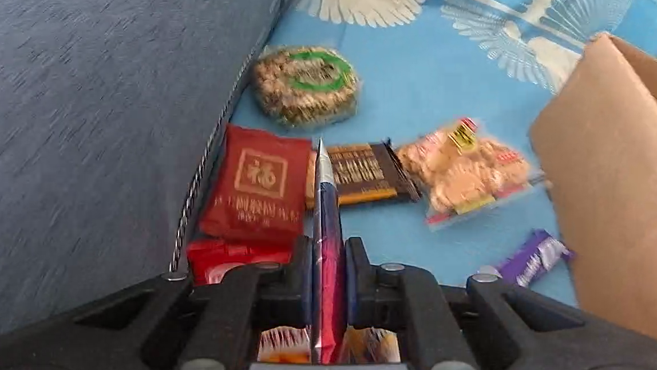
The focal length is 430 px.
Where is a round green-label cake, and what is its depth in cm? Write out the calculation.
Pixel: (307, 84)
Edges: (251, 86), (359, 89)
Size in pixels = sqrt((359 - 251)^2 + (89 - 86)^2) = 108 px
Physical size ≈ 8.2 cm
Depth = focal length * physical size / size in pixels = 430 * 8.2 / 108 = 32.6 cm
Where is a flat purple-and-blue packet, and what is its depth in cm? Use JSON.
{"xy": [327, 219], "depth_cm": 13.6}
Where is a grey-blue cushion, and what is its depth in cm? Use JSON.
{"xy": [86, 36], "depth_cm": 10.5}
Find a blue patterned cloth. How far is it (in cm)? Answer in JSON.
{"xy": [435, 59], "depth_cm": 44.2}
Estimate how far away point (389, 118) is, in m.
0.348
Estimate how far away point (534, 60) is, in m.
0.522
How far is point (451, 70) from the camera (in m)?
0.434
